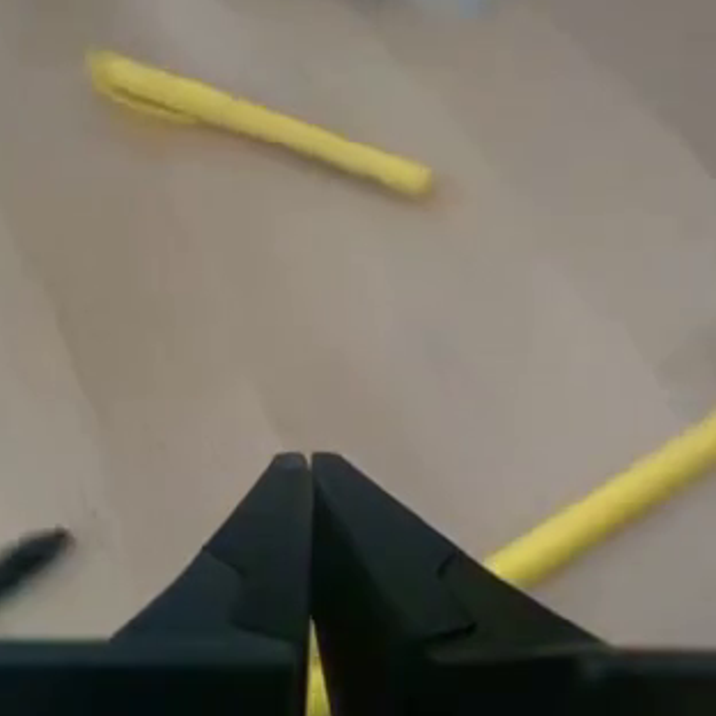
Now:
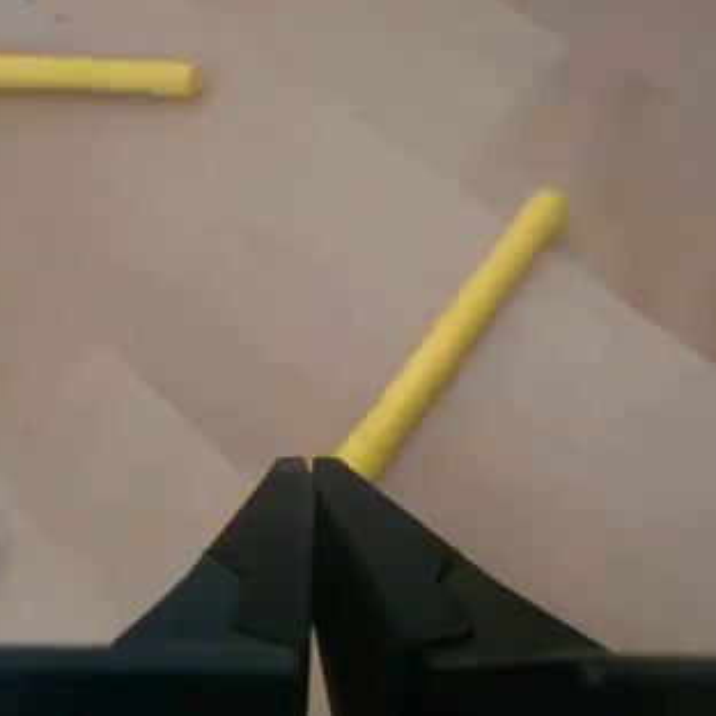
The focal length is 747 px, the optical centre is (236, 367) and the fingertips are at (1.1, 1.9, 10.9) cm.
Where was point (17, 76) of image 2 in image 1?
[265, 128]
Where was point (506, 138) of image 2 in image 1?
[715, 341]
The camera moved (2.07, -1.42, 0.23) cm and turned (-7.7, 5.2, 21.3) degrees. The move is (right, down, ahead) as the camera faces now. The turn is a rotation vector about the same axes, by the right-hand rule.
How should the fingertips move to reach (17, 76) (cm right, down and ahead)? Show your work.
In image 1: (265, 128)
Lens distortion: small
Corrected for the turn = (265, 128) rotated by (7.7, -5.2, -21.3) degrees = (85, 31)
Parallax in x = 85 - 17 = 68 px
Pixels from centre = 85 - 236 = -151 px
Depth = (focal length * move right - pixels from centre * move ahead) / parallax = (747 * 2.07 - (-151) * 0.23) / 68 = (1546.29 - (-34.73)) / 68 = 1581.02 / 68 = 23.3 cm
Right of the camera = (x - centre x) * depth / focal length = (17 - 236) * 23.3 / 747 = -6.8 cm
Down from the camera = (y - centre y) * depth / focal length = (76 - 367) * 23.3 / 747 = -9.1 cm
Offset = (right, down, depth) - fingertips = (-6.8, -9.1, 23.3) - (1.1, 1.9, 10.9) = (-7.9, -11.0, 12.4) cm
Is that point where the fingertips would close? no
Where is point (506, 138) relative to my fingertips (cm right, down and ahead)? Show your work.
In image 1: (715, 341)
Lens distortion: small
Corrected for the turn = (715, 341) rotated by (7.7, -5.2, -21.3) degrees = (579, 88)
Parallax in x = 579 - 506 = 73 px
Pixels from centre = 579 - 236 = 343 px
Depth = (focal length * move right - pixels from centre * move ahead) / parallax = (747 * 2.07 - 343 * 0.23) / 73 = (1546.29 - 78.89) / 73 = 1467.4 / 73 = 20.1 cm
Right of the camera = (x - centre x) * depth / focal length = (506 - 236) * 20.1 / 747 = 7.3 cm
Down from the camera = (y - centre y) * depth / focal length = (138 - 367) * 20.1 / 747 = -6.2 cm
Offset = (right, down, depth) - fingertips = (7.3, -6.2, 20.1) - (1.1, 1.9, 10.9) = (6.2, -8.1, 9.2) cm
Is that point where the fingertips would close? no
